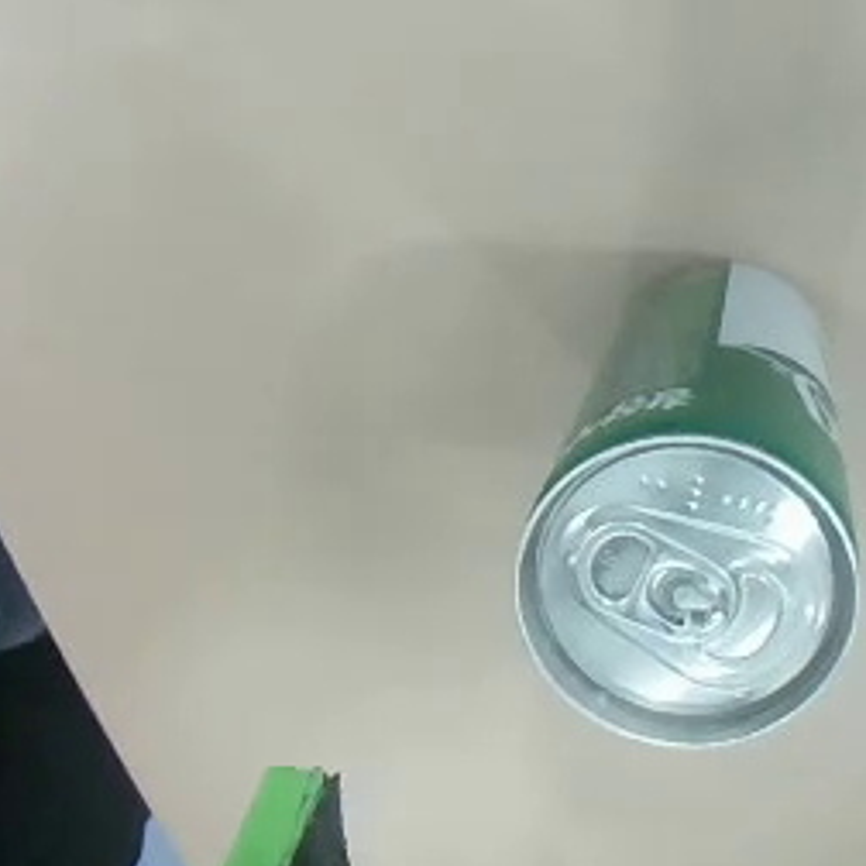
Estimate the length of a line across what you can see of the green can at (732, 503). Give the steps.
Physical size ≈ 4.5 cm
Endpoints: (537, 503), (850, 503)
Size in pixels = 850 - 537 = 313 px
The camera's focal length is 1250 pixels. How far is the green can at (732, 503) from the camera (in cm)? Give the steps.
Depth = focal length × physical size / size in pixels = 1250 × 4.5 / 313 = 18.0 cm
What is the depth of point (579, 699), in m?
0.19
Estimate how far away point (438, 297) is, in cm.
30.4
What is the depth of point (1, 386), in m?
0.33
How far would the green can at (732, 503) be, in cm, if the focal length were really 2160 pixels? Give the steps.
Depth = focal length × physical size / size in pixels = 2160 × 4.5 / 313 = 31.1 cm
